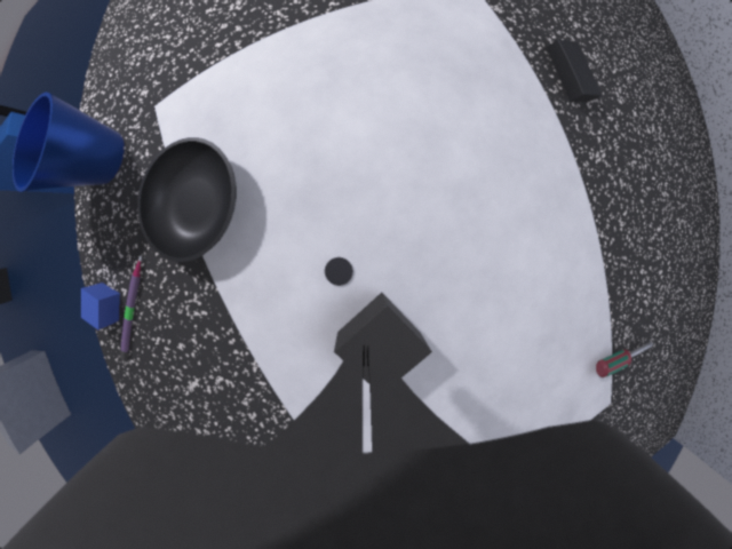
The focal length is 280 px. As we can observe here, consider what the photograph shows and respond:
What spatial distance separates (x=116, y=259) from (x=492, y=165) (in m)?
0.363

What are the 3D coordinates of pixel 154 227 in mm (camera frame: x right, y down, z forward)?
(-175, -39, 188)

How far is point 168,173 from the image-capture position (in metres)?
0.187

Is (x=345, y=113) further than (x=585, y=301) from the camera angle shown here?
No

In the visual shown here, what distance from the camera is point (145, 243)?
0.207 meters

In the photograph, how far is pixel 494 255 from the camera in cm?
21.6

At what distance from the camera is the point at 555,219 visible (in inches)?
8.36

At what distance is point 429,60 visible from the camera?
188mm

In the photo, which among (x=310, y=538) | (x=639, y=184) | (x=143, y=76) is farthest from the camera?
(x=639, y=184)

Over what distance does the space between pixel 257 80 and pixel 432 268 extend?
0.214m

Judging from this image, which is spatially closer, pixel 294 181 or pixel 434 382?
pixel 294 181

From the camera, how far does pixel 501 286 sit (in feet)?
0.722

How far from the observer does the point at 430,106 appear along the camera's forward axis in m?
0.196

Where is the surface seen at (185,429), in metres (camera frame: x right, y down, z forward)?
(-0.201, 0.173, 0.238)

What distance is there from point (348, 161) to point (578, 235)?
220 mm

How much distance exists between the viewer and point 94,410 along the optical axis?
1.248m

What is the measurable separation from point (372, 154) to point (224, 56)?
0.174m
